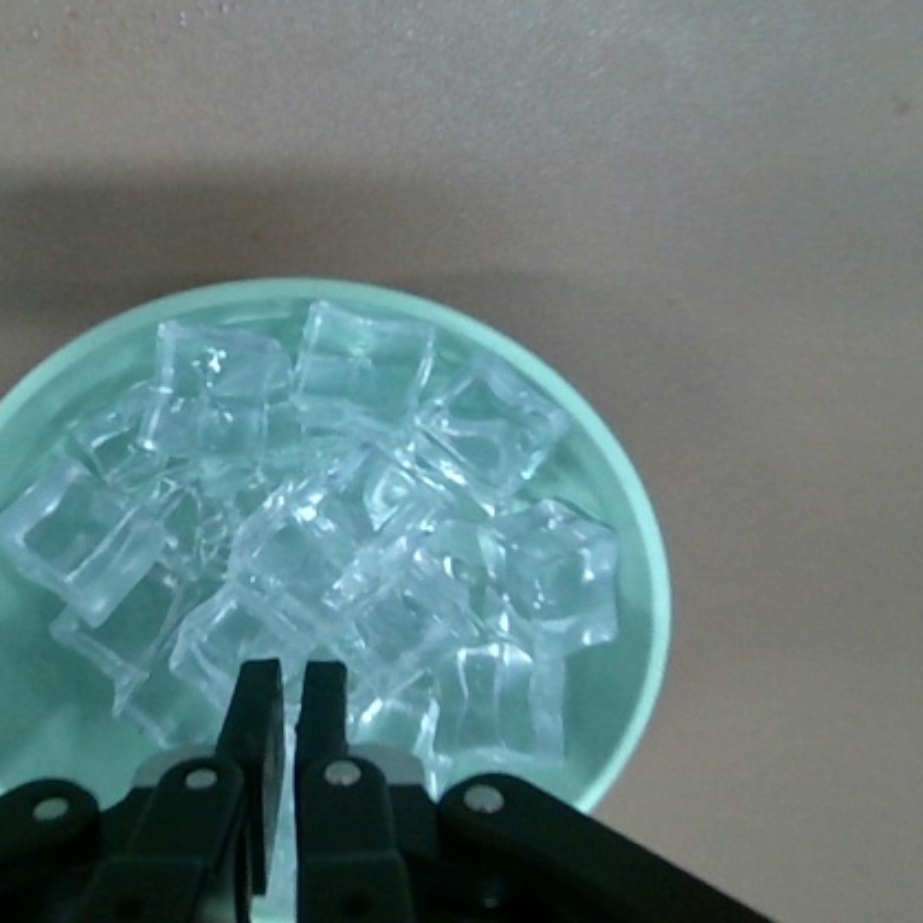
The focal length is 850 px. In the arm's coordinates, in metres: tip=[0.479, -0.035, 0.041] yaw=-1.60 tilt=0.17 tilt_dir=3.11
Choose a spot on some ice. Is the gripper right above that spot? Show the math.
Ice: at (557, 576)
Going straight down, the gripper lands at: (303, 583)
Error right in the picture ≈ 0.051 m
Error up in the picture ≈ 0.024 m
Picture right, in the arm's axes = (cos(yaw), sin(yaw)) = (cos(-1.60), sin(-1.60)) = (-0.029, -1.000)
Picture up, in the arm's axes = (-sin(yaw), cos(yaw)) = (1.000, -0.029)
Move = error right * picture right + error up * picture up = 0.051 * (-0.029, -1.000) + 0.024 * (1.000, -0.029) = (0.023, -0.052) m
Target = tip + move = (0.479, -0.035) + (0.023, -0.052) = (0.502, -0.087) m
Distance to move = sqrt(0.023^2 + (-0.052)^2) = 0.057 m
Lined up (within 0.02 m)? 0.057 >= 0.02, so no
